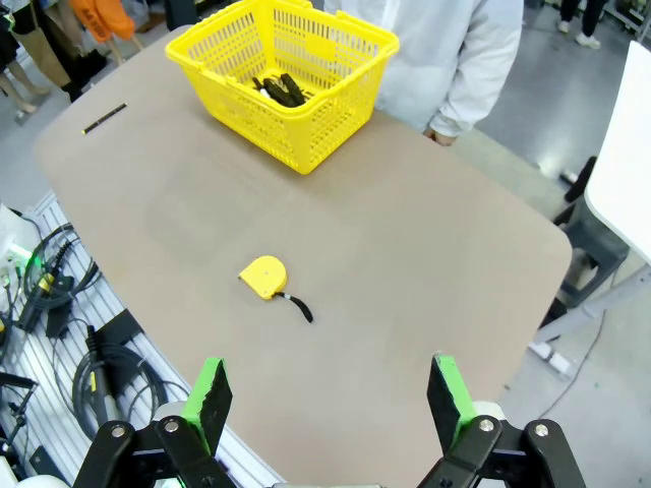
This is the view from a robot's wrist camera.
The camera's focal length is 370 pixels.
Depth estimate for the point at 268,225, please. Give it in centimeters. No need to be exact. 60 cm.
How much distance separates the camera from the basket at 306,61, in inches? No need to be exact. 27 in.
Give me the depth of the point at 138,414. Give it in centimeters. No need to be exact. 60 cm.
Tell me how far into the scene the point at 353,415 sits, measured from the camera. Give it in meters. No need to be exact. 0.46 m.
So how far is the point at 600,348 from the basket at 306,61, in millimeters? 1681 mm.
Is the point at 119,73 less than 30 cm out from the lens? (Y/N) N.
